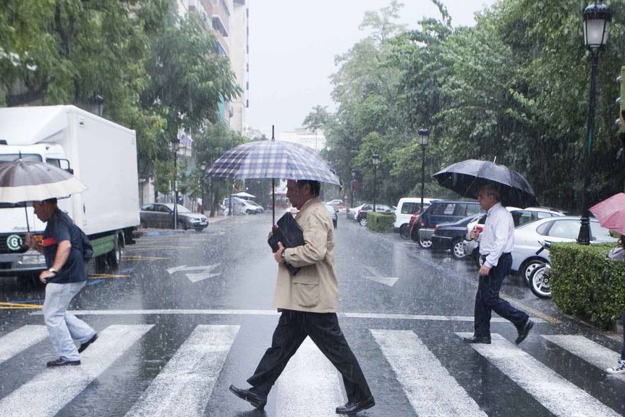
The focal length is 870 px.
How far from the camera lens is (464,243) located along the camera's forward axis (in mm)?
21455

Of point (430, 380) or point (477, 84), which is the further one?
point (477, 84)

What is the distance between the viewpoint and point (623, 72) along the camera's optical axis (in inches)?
446

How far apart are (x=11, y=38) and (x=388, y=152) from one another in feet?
139

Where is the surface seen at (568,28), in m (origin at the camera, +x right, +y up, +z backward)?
(5.05, 3.54, -17.29)

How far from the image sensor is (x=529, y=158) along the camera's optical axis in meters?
28.1

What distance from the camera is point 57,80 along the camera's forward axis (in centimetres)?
2144

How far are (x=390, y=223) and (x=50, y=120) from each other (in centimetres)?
2759

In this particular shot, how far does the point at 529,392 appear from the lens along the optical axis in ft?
23.5

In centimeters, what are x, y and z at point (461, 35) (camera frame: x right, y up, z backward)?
(554, 640, -3245)

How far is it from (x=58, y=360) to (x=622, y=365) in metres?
5.29

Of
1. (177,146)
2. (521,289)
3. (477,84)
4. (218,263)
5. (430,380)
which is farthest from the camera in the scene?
(177,146)

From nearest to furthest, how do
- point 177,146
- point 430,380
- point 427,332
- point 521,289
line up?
point 430,380, point 427,332, point 521,289, point 177,146

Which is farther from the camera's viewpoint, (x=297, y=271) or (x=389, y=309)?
(x=389, y=309)

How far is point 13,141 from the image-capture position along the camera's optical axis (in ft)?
46.8

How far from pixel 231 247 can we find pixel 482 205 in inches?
699

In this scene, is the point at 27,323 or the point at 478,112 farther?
the point at 478,112

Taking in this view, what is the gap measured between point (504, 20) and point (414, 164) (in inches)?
792

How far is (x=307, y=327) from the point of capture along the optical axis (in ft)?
20.9

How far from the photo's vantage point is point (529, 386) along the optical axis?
7.43 m

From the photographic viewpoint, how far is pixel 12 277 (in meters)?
16.9

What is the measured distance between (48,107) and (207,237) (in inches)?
783

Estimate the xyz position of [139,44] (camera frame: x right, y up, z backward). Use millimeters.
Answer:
(-5255, 4980, -26767)
